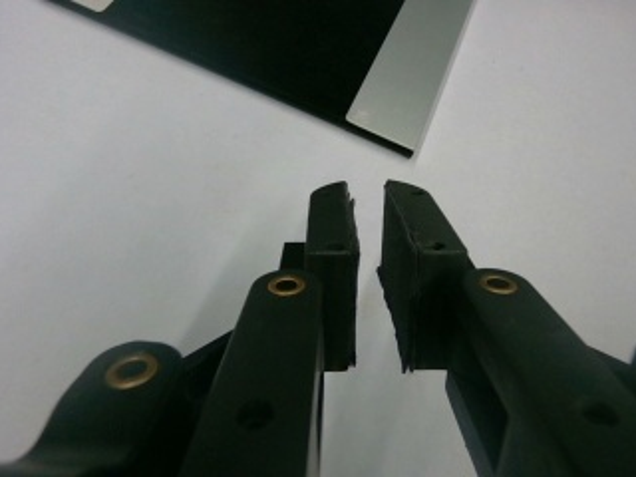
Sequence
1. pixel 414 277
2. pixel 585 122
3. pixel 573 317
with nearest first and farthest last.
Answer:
pixel 414 277 < pixel 573 317 < pixel 585 122

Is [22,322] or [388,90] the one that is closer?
[22,322]

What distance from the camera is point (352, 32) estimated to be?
18.7cm

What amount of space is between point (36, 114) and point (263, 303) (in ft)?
0.427

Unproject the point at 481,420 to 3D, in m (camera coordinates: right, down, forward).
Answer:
(0.027, 0.030, 0.070)

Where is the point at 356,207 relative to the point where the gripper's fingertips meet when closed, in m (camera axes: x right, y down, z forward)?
(0.004, -0.006, 0.046)

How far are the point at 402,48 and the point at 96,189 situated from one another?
136 millimetres

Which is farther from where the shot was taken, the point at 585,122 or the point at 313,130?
the point at 585,122

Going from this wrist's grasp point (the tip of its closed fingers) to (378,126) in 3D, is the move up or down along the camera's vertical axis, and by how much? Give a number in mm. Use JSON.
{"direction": "up", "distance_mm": 40}

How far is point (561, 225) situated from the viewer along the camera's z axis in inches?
6.42

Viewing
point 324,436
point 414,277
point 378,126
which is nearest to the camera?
point 414,277

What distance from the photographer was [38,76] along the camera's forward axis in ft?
0.521

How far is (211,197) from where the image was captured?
148mm

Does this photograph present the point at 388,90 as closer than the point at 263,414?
No

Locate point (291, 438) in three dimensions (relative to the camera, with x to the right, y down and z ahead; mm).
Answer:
(-3, 22, 48)

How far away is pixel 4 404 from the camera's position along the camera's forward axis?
0.374ft

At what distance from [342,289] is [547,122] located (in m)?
0.156

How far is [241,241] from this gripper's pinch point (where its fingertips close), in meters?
0.049

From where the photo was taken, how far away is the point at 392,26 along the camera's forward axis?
0.195 meters

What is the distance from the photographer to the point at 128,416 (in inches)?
2.07

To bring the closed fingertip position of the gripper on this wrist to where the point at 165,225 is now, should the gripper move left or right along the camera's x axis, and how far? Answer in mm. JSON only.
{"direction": "left", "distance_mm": 58}

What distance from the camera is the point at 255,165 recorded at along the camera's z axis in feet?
0.509

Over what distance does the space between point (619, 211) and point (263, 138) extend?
14.7cm

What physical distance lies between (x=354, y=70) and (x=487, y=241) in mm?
88

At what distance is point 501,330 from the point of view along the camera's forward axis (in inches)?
2.52

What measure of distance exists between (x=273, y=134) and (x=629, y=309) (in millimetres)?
146

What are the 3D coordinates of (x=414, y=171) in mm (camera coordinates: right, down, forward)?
(37, -26, 164)
